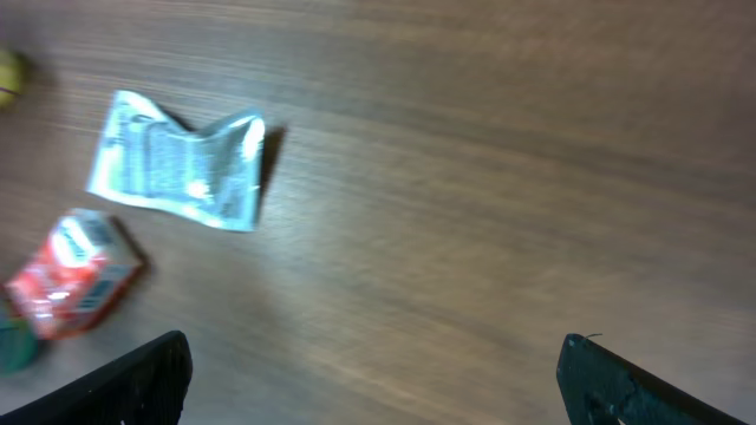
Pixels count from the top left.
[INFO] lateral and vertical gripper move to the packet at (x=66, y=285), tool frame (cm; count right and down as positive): (-19.5, 7.1)
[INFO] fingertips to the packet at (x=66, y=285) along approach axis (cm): 12.5
